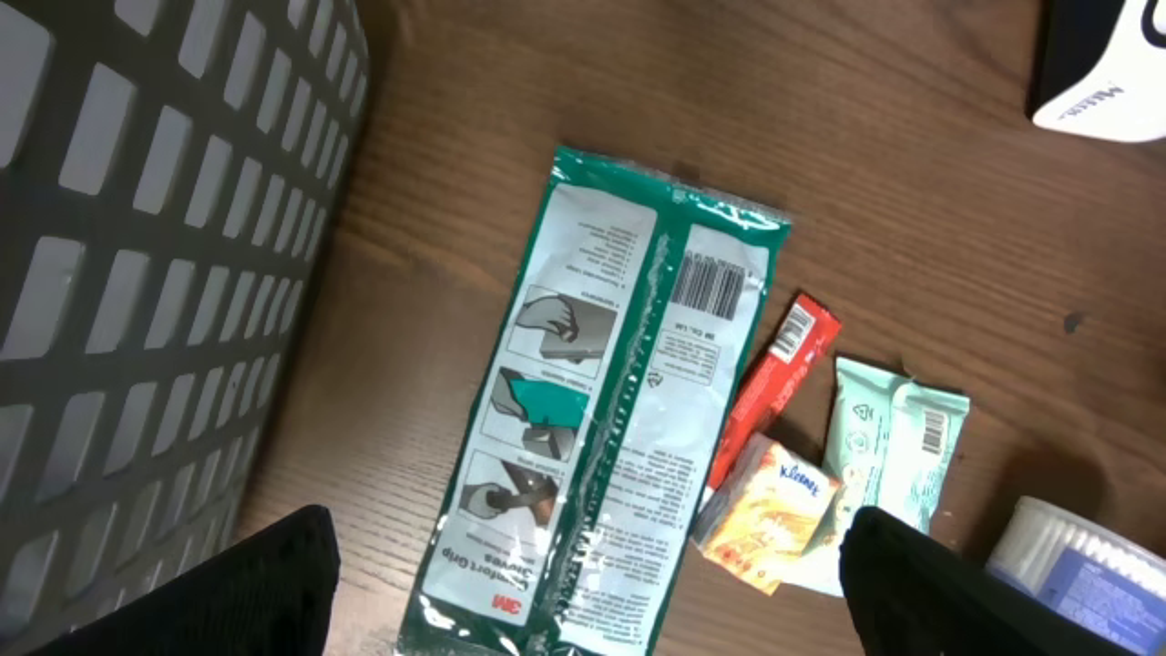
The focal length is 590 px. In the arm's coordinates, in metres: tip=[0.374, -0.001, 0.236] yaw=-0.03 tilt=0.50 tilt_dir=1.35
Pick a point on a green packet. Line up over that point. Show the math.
Green packet: at (645, 276)
Where the gripper would land: (540, 404)
Error right in the image ≈ 0.056 m
Error up in the image ≈ 0.071 m
Image right, in the arm's axes = (cos(yaw), sin(yaw)) = (cos(-0.03), sin(-0.03)) = (1.000, -0.030)
Image up, in the arm's axes = (-sin(yaw), cos(yaw)) = (0.030, 1.000)
Move = error right · image right + error up · image up = 0.056 · (1.000, -0.030) + 0.071 · (0.030, 1.000) = (0.058, 0.069) m
New position = tip + move = (0.374, -0.001) + (0.058, 0.069) = (0.432, 0.068) m
Distance to move = √(0.058² + 0.069²) = 0.090 m
Lined up before the move (within 0.02 m)? 0.090 ≥ 0.02, so no
